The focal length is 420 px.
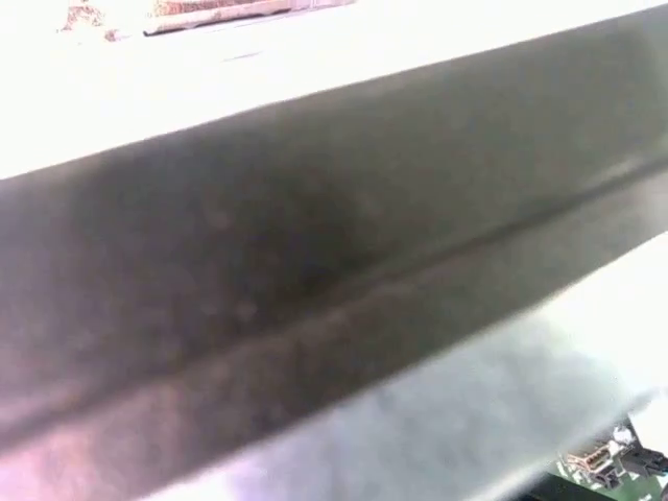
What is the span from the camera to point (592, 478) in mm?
182

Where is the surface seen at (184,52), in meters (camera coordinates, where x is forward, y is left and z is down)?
(0.204, 0.074, -0.101)

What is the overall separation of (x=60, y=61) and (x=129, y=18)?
3.8 cm

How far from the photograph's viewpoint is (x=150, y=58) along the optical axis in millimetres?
199

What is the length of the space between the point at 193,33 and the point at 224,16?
0.018 meters

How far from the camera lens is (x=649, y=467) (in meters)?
0.187

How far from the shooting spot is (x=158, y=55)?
0.200m

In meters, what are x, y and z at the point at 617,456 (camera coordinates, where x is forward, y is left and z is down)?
(0.189, -0.132, 0.093)

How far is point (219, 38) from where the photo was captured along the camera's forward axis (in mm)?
208

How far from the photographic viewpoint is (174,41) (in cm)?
20.2

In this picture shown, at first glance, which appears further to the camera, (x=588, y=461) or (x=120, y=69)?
(x=120, y=69)

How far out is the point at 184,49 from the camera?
203mm

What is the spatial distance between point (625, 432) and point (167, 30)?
29.0 cm

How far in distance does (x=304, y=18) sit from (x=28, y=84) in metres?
0.136

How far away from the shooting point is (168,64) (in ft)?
0.662
